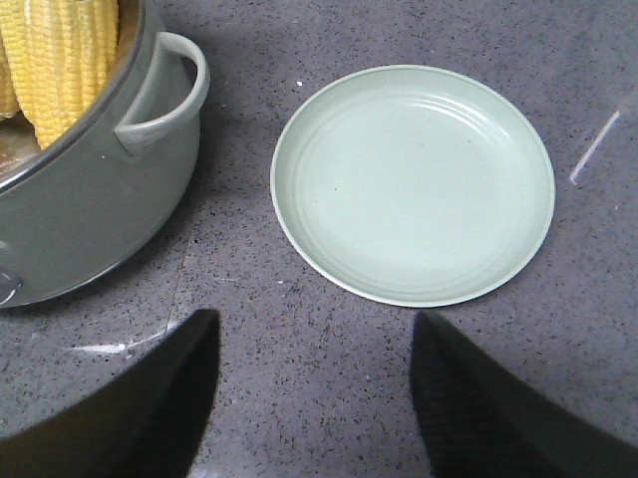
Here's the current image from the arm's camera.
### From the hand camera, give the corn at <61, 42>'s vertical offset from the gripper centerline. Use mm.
up 65 mm

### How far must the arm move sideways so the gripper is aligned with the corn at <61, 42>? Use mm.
left 135 mm

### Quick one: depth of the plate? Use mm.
367 mm

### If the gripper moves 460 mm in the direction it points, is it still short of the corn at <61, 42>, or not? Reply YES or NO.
NO

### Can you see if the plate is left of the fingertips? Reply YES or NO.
NO

